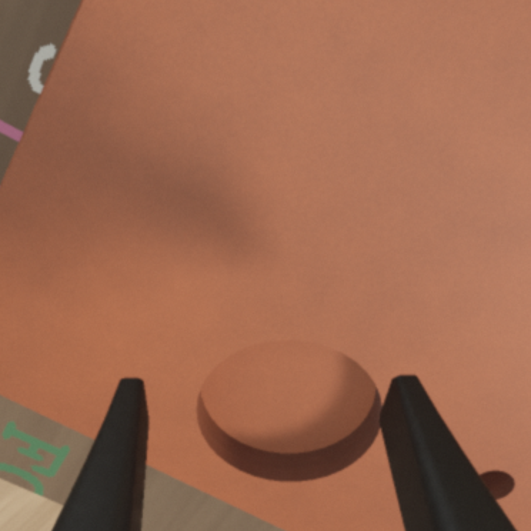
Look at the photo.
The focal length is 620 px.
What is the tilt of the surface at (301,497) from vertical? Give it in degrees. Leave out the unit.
90
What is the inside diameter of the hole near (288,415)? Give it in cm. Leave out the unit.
4.7
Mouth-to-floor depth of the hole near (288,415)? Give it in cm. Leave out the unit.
1.0
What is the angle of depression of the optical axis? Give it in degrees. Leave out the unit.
62
